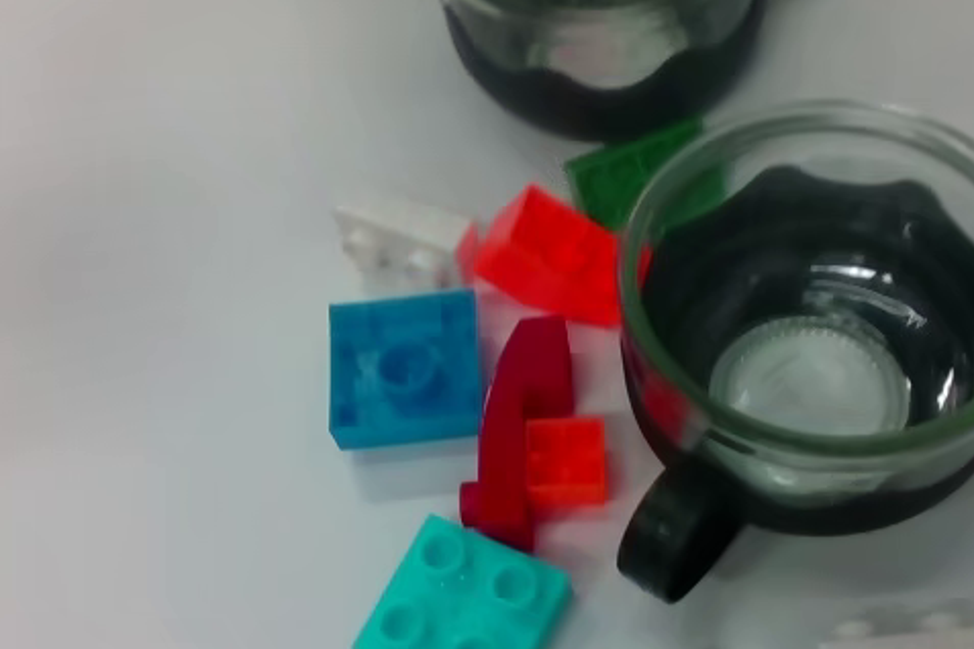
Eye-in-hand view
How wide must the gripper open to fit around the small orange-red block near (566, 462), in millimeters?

15

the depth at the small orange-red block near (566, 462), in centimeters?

24.5

